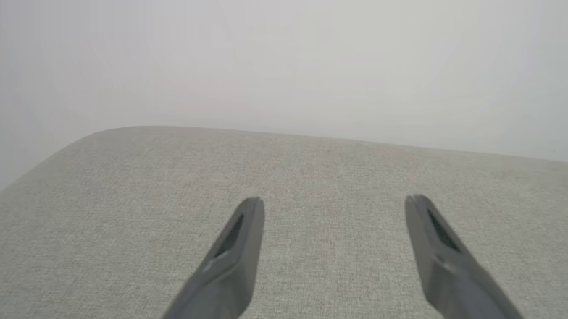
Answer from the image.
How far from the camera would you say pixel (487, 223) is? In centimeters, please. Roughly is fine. approx. 33 cm
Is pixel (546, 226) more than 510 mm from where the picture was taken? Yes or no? no
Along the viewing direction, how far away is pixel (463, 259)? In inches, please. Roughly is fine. approx. 3 in
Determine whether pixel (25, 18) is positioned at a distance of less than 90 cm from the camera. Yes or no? yes
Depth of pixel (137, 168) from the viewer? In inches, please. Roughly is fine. approx. 17 in
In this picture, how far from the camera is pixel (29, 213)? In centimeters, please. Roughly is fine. approx. 37 cm
